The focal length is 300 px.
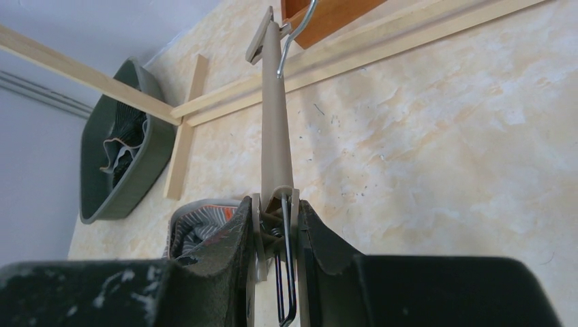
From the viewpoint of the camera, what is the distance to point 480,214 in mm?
216

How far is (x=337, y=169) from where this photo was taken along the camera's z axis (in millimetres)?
306

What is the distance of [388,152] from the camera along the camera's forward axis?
27.6 centimetres

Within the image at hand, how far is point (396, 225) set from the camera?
0.251 m

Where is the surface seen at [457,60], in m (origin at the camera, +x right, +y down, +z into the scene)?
(0.151, -0.094, 0.261)

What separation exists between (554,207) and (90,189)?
0.722 m

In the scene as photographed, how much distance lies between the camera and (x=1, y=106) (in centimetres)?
73.6

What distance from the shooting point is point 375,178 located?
0.276 metres

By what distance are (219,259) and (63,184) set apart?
92.8 centimetres

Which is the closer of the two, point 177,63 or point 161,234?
point 161,234

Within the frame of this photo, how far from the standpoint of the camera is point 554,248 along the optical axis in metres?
0.186

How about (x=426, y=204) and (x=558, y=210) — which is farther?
(x=426, y=204)

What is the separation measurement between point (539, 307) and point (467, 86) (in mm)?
265

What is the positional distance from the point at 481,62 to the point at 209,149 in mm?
366

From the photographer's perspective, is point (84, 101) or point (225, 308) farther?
point (84, 101)

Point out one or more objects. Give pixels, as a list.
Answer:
- hanger [276,136]

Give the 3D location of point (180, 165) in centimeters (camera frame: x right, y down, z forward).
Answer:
(-17.8, 0.0, 48.0)

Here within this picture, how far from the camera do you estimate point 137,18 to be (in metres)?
0.641
